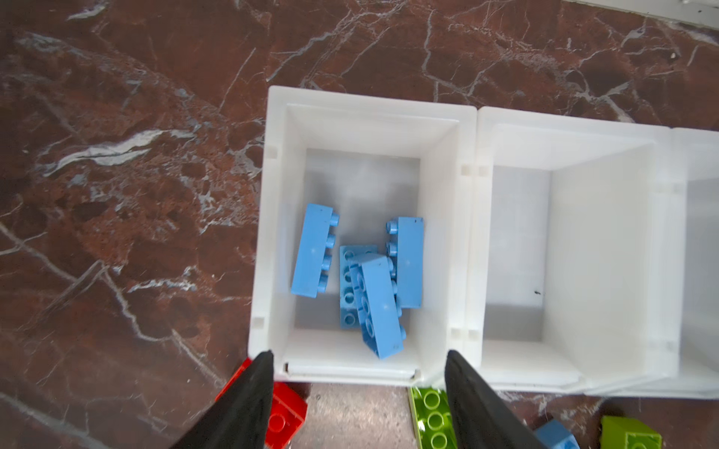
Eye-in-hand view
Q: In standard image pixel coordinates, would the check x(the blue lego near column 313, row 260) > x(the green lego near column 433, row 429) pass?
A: no
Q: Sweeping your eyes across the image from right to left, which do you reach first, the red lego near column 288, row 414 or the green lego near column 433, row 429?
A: the green lego
